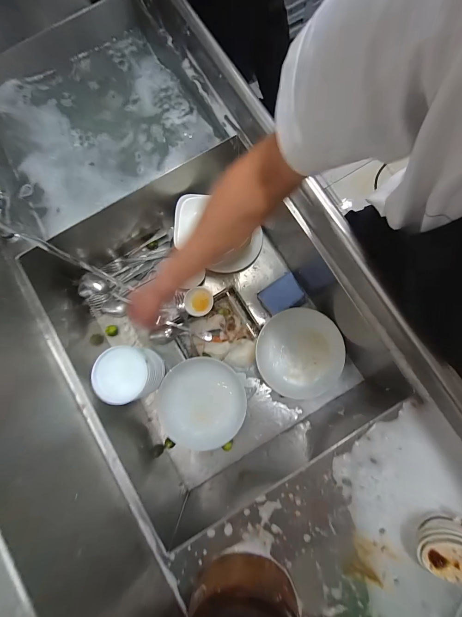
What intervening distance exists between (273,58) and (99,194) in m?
1.227

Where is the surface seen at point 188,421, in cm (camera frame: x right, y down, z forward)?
(-10.0, 26.7, 65.0)

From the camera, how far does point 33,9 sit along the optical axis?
89.6cm

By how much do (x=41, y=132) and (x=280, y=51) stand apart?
1.147 meters

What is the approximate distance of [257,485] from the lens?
60.4 cm

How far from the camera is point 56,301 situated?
2.285ft

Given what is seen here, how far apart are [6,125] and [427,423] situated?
1.109 metres

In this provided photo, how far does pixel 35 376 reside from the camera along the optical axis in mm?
498

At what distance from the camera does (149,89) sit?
0.637 metres

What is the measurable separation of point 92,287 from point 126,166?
0.301 m

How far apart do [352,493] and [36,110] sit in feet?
3.472

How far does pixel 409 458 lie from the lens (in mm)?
468

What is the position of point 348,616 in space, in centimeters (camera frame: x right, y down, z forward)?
(18.6, 48.9, 43.5)

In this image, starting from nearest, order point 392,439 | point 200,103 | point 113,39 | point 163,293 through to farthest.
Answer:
point 163,293
point 392,439
point 200,103
point 113,39

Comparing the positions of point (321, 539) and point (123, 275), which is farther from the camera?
point (123, 275)

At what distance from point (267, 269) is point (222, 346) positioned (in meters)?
0.236

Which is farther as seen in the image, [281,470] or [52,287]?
[52,287]

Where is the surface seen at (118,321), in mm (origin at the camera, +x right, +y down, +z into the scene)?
(-291, 34, 712)

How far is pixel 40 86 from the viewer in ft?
2.191

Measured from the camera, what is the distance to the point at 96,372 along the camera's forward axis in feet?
1.710

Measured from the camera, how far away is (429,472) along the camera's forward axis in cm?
46.9

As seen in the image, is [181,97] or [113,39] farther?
[113,39]

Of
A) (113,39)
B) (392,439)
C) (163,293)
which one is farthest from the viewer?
(113,39)
